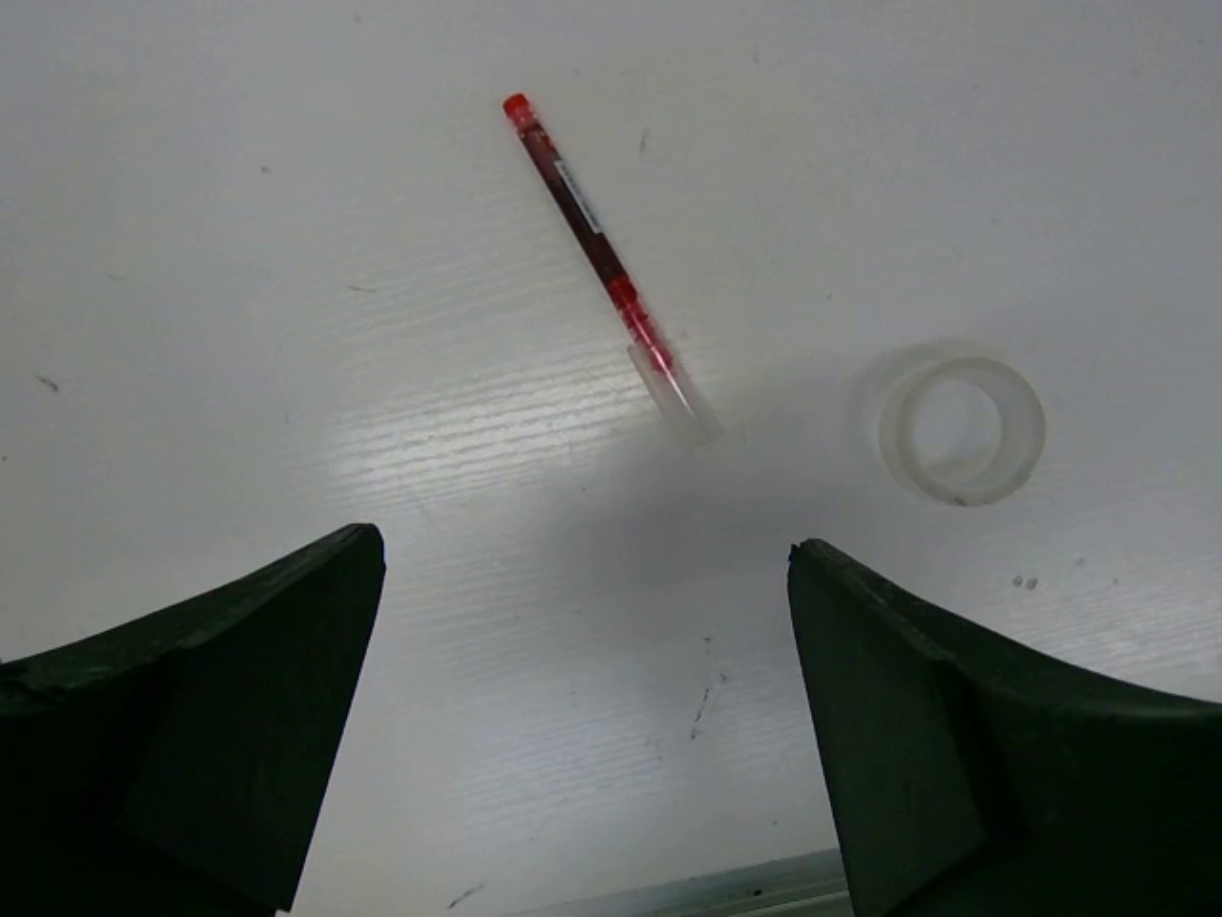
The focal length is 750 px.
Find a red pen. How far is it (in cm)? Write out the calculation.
Position in the image: (669, 383)
Endpoints: (504, 102), (703, 441)
Apparent span = sqrt((703 - 504)^2 + (441 - 102)^2) = 393 px
Real span: about 14.1 cm
Depth = focal length * real span / apparent span = 750 * 14.1 / 393 = 26.9 cm
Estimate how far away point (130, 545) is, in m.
0.287
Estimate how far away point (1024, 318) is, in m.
0.268
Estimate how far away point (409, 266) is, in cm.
27.7
